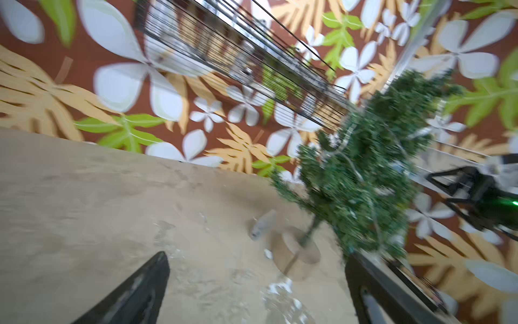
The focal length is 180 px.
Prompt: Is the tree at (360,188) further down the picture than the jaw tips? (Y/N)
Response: N.

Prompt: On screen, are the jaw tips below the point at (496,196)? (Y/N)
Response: Y.

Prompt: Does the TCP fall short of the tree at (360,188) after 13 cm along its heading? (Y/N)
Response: Y

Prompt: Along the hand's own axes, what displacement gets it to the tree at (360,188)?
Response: Go 16.0 cm right, 7.7 cm down and 17.2 cm forward.

